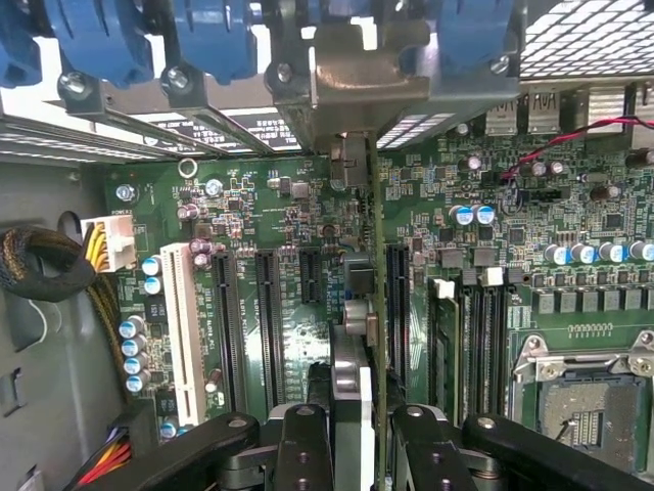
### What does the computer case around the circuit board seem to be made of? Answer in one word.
Metal

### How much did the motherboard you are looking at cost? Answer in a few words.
Can't tell from the photo.

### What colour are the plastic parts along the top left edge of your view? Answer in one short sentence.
They are blue.

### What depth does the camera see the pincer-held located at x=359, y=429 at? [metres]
~0.12 metres

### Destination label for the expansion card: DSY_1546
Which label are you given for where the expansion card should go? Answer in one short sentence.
The expansion card should go to DSY_1546.

